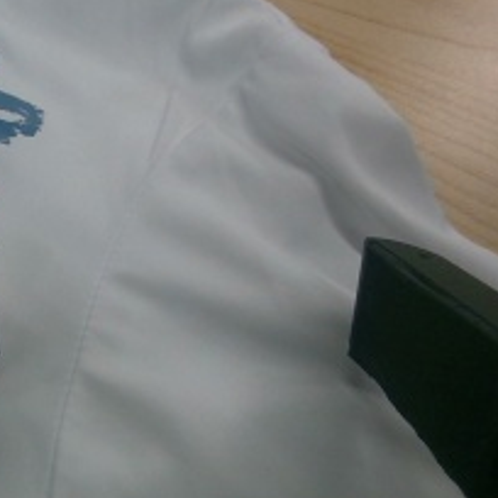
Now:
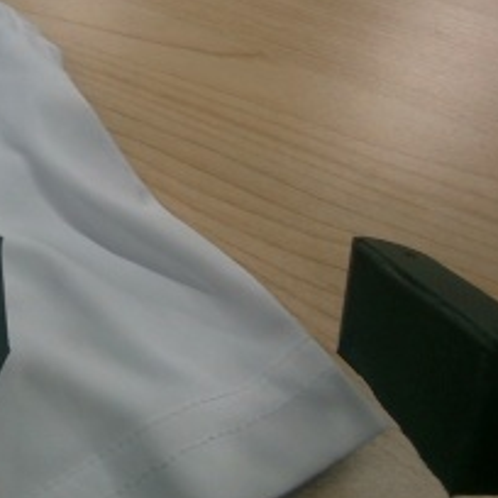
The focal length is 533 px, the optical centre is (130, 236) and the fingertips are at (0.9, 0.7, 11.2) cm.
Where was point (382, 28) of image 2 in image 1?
out of view
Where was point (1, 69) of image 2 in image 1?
[276, 71]
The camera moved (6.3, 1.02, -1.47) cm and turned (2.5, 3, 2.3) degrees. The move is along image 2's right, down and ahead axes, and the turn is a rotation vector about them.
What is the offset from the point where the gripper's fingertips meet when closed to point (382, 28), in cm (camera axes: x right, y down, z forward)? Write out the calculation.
In image 1: out of view, so can't triangulate
Depth ≈ 17.3 cm
Right of the camera = (x - centre x) · depth / focal length = (382 - 130) · 17.3 / 533 = 8.2 cm
Down from the camera = (y - centre y) · depth / focal length = (28 - 236) · 17.3 / 533 = -6.8 cm
From the fingertips = (right, down, depth) - fingertips = (8.2, -6.8, 17.3) - (0.9, 0.7, 11.2) = (7.3, -7.5, 6.1) cm
Would closing now pinch that exact spot? no
